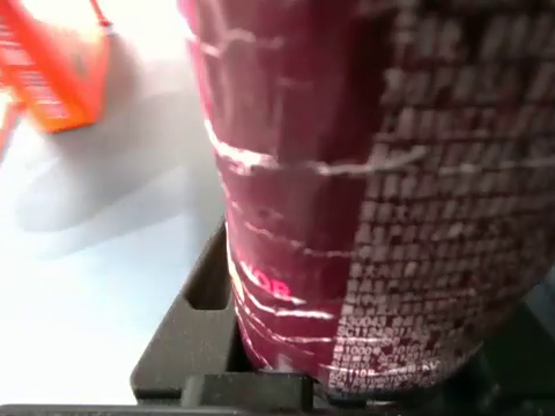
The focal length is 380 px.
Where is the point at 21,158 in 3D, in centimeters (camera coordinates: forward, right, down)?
(30.2, -19.3, -3.7)

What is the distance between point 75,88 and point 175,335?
0.890ft

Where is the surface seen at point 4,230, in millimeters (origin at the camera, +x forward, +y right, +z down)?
(256, -174, 14)

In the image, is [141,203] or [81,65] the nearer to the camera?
[141,203]

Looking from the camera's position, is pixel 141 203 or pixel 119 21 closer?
pixel 141 203

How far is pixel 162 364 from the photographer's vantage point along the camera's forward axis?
3.04 inches

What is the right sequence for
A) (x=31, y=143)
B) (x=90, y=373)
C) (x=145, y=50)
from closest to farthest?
1. (x=90, y=373)
2. (x=31, y=143)
3. (x=145, y=50)

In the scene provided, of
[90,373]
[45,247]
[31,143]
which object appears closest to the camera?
[90,373]

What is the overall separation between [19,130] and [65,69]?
8.2cm

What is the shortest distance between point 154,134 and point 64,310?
14.7 centimetres

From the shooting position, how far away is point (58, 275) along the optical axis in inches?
8.93

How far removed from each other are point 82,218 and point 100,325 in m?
0.081

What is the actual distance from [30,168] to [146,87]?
0.383 ft

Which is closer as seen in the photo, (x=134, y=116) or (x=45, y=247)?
(x=45, y=247)

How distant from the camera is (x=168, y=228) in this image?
24.0cm

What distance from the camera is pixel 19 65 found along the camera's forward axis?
26.8cm

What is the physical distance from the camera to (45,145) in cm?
30.9

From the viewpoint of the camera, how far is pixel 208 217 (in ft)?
0.790

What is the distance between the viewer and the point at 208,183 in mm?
262

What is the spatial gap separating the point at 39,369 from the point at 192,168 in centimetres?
14.5

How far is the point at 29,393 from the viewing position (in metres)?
0.184

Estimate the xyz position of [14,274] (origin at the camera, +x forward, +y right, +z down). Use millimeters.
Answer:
(232, -152, 39)

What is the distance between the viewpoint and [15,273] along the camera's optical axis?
0.232 meters
